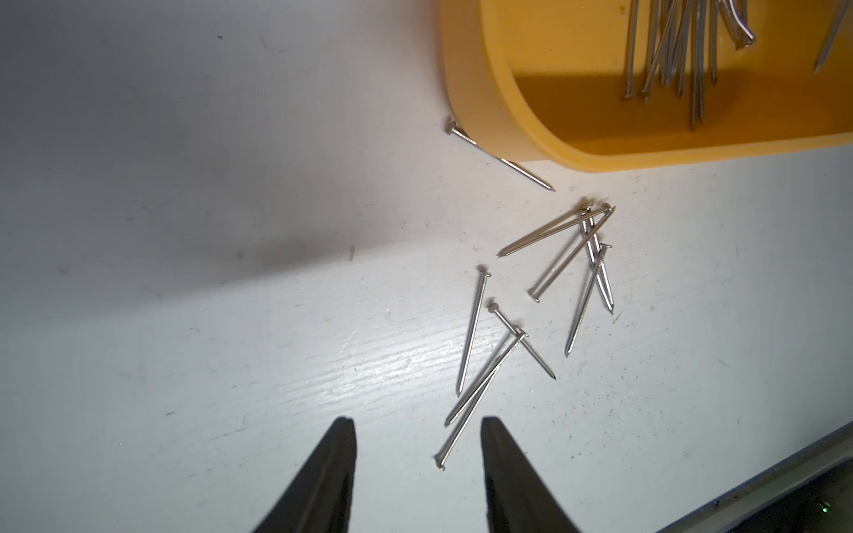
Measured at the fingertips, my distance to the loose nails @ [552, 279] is 132 mm.
